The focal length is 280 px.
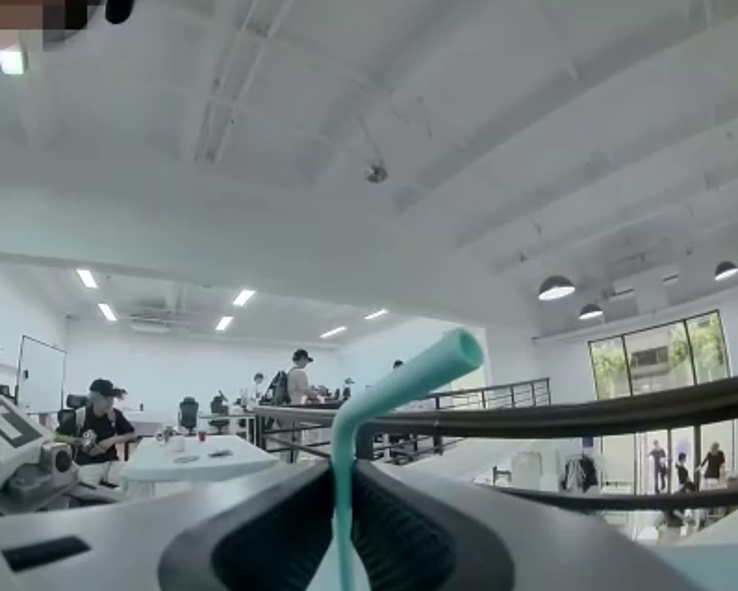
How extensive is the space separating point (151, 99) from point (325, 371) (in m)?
5.129

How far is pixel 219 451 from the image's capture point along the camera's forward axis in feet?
4.903

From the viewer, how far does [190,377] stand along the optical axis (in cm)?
540.9

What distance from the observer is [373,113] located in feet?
8.645

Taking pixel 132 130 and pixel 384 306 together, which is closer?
pixel 132 130

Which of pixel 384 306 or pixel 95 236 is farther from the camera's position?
pixel 384 306

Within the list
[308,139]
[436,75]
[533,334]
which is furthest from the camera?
[533,334]

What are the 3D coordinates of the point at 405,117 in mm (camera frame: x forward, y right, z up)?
(2853, 423, 1949)

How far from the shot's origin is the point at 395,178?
3.541 metres

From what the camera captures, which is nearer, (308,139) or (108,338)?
(308,139)

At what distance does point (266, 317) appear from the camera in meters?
5.554

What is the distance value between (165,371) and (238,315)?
222.9 cm

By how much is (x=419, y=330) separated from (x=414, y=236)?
6.812 feet

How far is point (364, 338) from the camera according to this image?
5876 mm

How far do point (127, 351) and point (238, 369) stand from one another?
2.641 m

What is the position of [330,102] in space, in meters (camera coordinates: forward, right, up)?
(2.524, -0.336, 1.931)

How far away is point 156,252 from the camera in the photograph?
222.9 centimetres

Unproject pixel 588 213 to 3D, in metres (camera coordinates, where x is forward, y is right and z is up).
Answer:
(4.377, 3.932, 1.523)

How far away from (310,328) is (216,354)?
246.1 cm

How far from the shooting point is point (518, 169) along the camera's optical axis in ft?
12.039

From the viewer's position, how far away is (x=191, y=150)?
2421 millimetres

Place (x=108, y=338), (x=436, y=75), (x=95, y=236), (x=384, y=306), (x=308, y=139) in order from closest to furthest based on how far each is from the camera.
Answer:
(x=95, y=236) → (x=436, y=75) → (x=308, y=139) → (x=384, y=306) → (x=108, y=338)

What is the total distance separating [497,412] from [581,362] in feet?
24.397
